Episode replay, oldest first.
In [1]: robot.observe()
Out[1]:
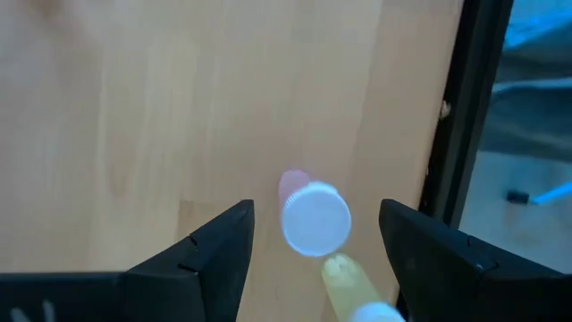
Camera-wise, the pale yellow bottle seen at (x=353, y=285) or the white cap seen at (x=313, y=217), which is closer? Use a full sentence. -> Looking at the pale yellow bottle seen at (x=353, y=285) and the white cap seen at (x=313, y=217), the camera sits closer to the white cap.
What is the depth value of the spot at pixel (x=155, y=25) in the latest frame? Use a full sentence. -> The spot at pixel (x=155, y=25) in the latest frame lies at roughly 15.1 centimeters from the camera.
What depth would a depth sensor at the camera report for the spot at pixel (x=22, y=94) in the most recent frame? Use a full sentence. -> The camera sees the spot at pixel (x=22, y=94) in the most recent frame at a depth of 14.7 centimeters.
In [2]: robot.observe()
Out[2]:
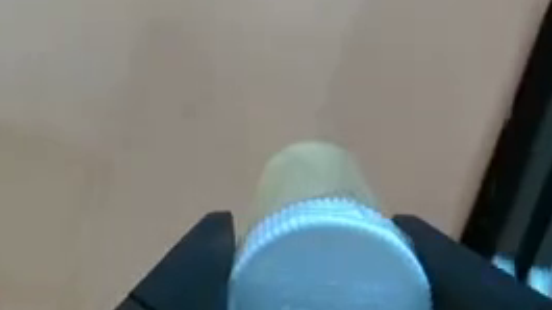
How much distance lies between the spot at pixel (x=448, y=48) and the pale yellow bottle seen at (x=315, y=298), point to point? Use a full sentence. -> As the crow flies, the spot at pixel (x=448, y=48) to the pale yellow bottle seen at (x=315, y=298) is 10.7 centimeters.
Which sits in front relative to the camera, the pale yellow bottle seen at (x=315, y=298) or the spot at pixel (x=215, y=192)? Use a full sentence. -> In the depth comparison of the pale yellow bottle seen at (x=315, y=298) and the spot at pixel (x=215, y=192), the closer one is the pale yellow bottle seen at (x=315, y=298).
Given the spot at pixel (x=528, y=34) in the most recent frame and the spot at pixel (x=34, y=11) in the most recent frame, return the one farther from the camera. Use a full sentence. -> When the spot at pixel (x=528, y=34) in the most recent frame and the spot at pixel (x=34, y=11) in the most recent frame are compared by camera distance, the farther is the spot at pixel (x=528, y=34) in the most recent frame.
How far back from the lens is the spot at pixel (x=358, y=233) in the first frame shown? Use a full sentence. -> The spot at pixel (x=358, y=233) in the first frame shown lies at roughly 18.0 centimeters from the camera.
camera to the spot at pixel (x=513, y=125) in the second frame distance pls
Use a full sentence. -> The distance from the camera to the spot at pixel (x=513, y=125) in the second frame is 18.3 centimeters.
